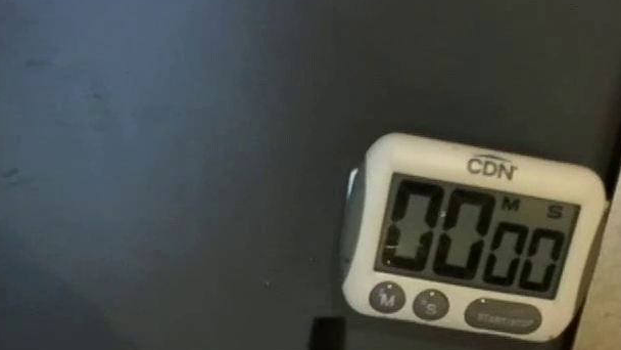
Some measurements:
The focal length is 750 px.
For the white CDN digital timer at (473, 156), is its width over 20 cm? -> No.
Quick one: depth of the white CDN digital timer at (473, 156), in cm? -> Estimated at 23.7 cm.
